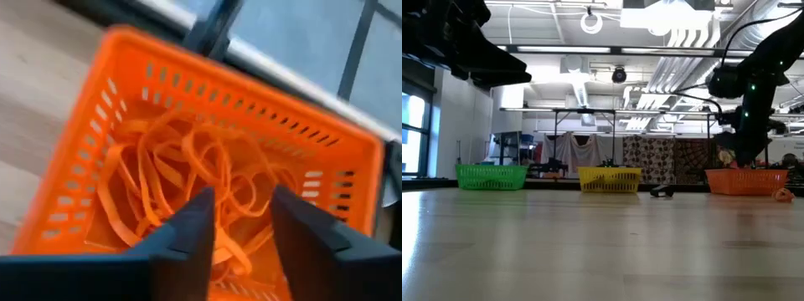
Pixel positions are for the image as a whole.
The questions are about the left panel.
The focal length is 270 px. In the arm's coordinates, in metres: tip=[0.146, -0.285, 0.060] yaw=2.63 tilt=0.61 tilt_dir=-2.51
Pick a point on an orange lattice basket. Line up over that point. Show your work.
Orange lattice basket: pixel (106, 167)
Where the gripper would land: (206, 199)
Offset right in the image ≈ -0.059 m
Offset up in the image ≈ 0.016 m
Image right, in the arm's axes = (cos(yaw), sin(yaw)) = (cos(2.63), sin(2.63)) = (-0.872, 0.490)
Image up, in the arm's axes = (-sin(yaw), cos(yaw)) = (-0.490, -0.872)
Move = offset right × image right + offset up × image up = -0.059 × (-0.872, 0.490) + 0.016 × (-0.490, -0.872) = (0.044, -0.043) m
New position = tip + move = (0.146, -0.285) + (0.044, -0.043) = (0.190, -0.328) m
Distance to move = √(0.044² + (-0.043)²) = 0.062 m
Lined up to begin with (within 0.02 m)? 0.062 ≥ 0.02, so no
